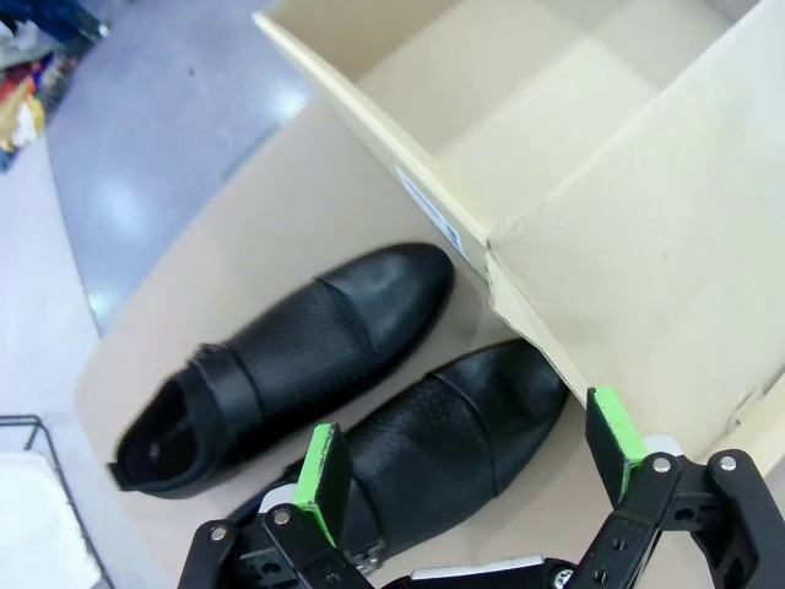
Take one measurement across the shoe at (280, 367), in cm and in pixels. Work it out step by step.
Physical size ~ 7.2 cm
Endpoints: (252, 321), (312, 419)
Apparent size = sqrt((312 - 252)**2 + (419 - 321)**2) = 115 px
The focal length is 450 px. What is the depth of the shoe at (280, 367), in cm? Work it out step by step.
Depth = focal length * physical size / apparent size = 450 * 7.2 / 115 = 28.2 cm
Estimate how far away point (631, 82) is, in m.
0.28
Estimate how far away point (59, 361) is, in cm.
168.2
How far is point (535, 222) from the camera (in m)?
0.17
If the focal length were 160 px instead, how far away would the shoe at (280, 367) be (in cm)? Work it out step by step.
Depth = focal length * physical size / apparent size = 160 * 7.2 / 115 = 10.0 cm
